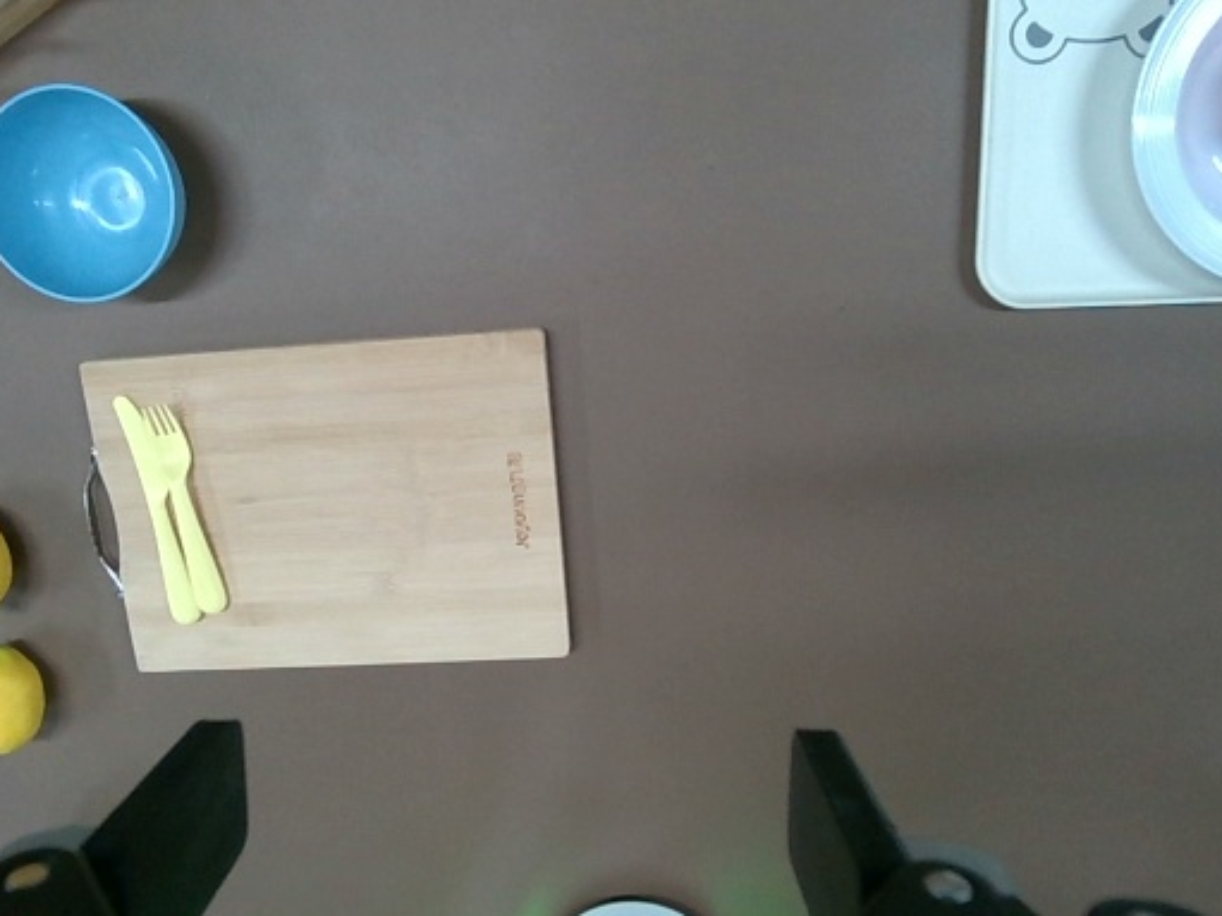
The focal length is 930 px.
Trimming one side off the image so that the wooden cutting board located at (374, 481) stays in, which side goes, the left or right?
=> Right
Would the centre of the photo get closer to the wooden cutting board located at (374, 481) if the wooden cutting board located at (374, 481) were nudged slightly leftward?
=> No
